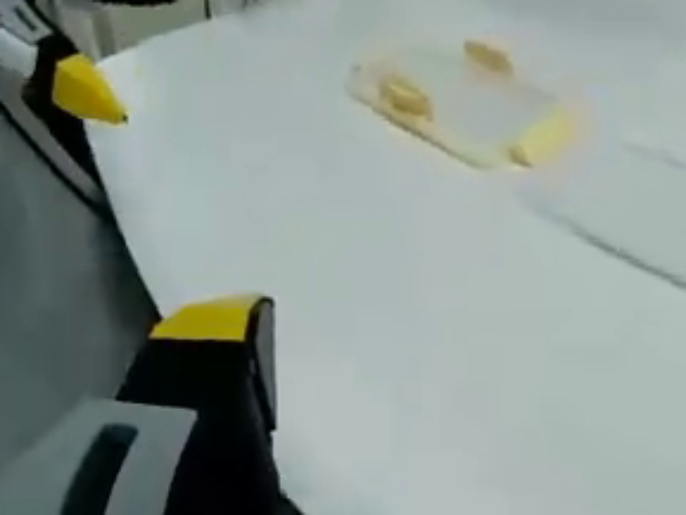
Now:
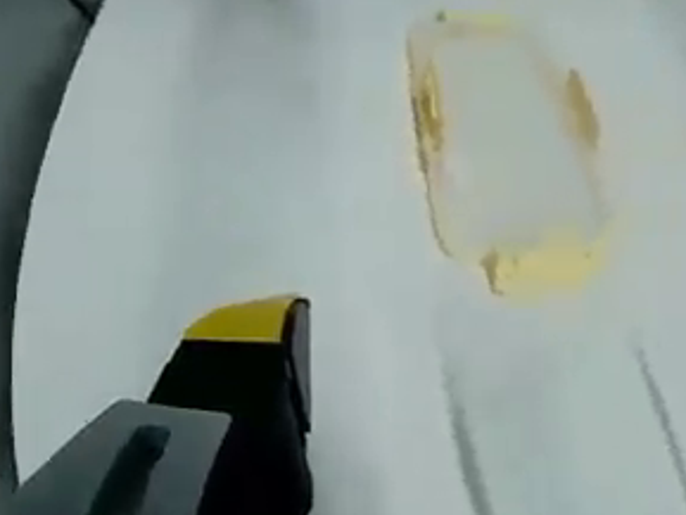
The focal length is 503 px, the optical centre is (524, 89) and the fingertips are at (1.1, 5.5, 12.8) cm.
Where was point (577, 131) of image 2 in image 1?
[491, 72]
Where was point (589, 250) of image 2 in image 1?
[559, 117]
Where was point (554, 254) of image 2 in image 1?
[539, 130]
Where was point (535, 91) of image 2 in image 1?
[446, 69]
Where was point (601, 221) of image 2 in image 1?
[552, 103]
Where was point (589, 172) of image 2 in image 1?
[517, 86]
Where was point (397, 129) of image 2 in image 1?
[383, 132]
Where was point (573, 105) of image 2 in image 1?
[477, 61]
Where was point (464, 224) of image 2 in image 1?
[479, 145]
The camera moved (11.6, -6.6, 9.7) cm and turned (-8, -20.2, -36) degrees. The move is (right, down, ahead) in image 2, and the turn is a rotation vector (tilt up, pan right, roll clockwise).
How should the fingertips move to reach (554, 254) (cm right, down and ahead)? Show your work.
In image 1: (539, 130)
Lens distortion: small
Corrected for the turn = (539, 130) rotated by (8, 20.2, 36) degrees = (706, 122)
Parallax in x = 706 - 554 = 152 px
Pixels from centre = 706 - 524 = 182 px
Depth = (focal length * move right - pixels from centre * move ahead) / parallax = (503 * 11.6 - 182 * 9.7) / 152 = (5834.8 - 1765.4) / 152 = 4069.4 / 152 = 26.8 cm
Right of the camera ≈ 1.7 cm
Down from the camera ≈ 9.1 cm
Offset = (right, down, depth) - fingertips = (1.7, 9.1, 26.8) - (1.1, 5.5, 12.8) = (0.6, 3.6, 14.0) cm
Would closing now pinch that exact spot? no
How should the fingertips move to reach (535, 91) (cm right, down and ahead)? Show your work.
In image 1: (446, 69)
Lens distortion: small
Corrected for the turn = (446, 69) rotated by (8, 20.2, 36) degrees = (664, 13)
Parallax in x = 664 - 535 = 129 px
Pixels from centre = 664 - 524 = 140 px
Depth = (focal length * move right - pixels from centre * move ahead) / parallax = (503 * 11.6 - 140 * 9.7) / 129 = (5834.8 - 1358) / 129 = 4476.8 / 129 = 34.7 cm
Right of the camera = (x - centre x) * depth / focal length = (535 - 524) * 34.7 / 503 = 0.8 cm
Down from the camera = (y - centre y) * depth / focal length = (91 - 89) * 34.7 / 503 = 0.1 cm
Offset = (right, down, depth) - fingertips = (0.8, 0.1, 34.7) - (1.1, 5.5, 12.8) = (-0.3, -5.4, 21.9) cm
Would closing now pinch that exact spot? no
